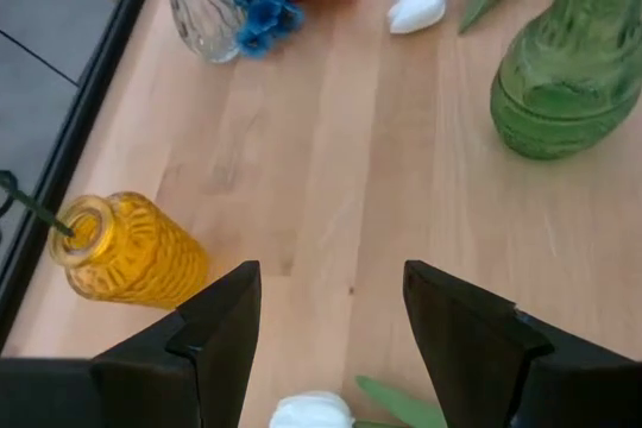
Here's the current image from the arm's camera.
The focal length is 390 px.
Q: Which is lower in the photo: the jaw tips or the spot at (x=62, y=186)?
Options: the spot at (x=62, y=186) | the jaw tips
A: the jaw tips
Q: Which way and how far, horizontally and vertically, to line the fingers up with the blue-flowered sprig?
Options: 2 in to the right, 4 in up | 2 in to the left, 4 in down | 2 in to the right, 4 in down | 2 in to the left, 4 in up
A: 2 in to the left, 4 in up
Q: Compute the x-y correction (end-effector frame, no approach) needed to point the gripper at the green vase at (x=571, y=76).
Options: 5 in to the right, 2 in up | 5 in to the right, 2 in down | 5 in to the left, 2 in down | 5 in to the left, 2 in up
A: 5 in to the right, 2 in up
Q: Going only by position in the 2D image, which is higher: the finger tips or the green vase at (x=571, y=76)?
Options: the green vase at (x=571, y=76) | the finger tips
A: the green vase at (x=571, y=76)
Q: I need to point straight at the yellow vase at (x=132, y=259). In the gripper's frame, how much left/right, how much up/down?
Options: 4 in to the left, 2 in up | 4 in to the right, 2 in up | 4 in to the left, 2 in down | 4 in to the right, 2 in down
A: 4 in to the left, 2 in down
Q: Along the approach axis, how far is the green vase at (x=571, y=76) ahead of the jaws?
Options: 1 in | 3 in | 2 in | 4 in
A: 4 in
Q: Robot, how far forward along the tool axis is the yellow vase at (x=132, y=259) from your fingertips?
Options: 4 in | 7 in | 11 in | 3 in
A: 4 in
